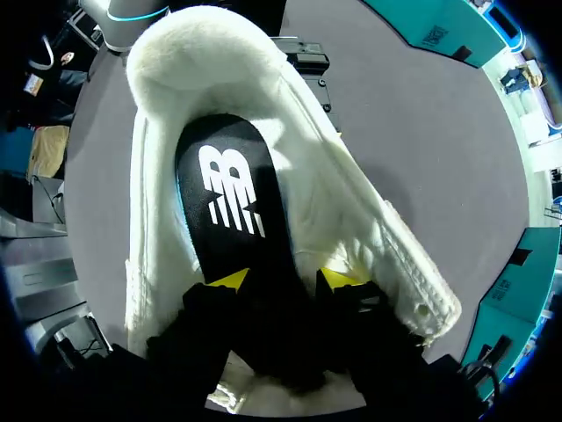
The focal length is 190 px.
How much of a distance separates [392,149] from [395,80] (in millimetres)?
93

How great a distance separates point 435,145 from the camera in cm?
14.2

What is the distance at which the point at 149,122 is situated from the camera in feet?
0.19

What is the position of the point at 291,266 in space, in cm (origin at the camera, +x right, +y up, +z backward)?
(0.4, -4.1, -11.5)

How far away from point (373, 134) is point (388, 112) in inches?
1.36

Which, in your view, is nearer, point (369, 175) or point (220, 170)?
point (220, 170)

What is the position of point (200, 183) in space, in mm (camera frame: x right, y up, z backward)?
(-46, 10, -94)

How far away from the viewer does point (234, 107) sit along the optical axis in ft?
0.30

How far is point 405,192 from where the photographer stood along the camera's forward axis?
140mm

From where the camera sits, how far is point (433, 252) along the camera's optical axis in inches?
5.35

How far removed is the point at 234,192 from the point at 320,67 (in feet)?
0.34

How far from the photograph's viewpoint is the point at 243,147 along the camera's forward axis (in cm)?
10.2

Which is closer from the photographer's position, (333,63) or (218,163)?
(218,163)

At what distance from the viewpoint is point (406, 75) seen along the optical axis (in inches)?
5.81

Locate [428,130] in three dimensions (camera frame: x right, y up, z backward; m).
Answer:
(0.153, 0.076, -0.143)

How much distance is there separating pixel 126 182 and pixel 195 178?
13.1cm

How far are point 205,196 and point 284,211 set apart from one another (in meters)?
0.05

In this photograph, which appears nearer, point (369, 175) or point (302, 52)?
point (302, 52)

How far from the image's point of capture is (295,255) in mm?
114

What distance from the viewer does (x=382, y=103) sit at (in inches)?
5.72

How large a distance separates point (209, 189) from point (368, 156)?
0.408ft
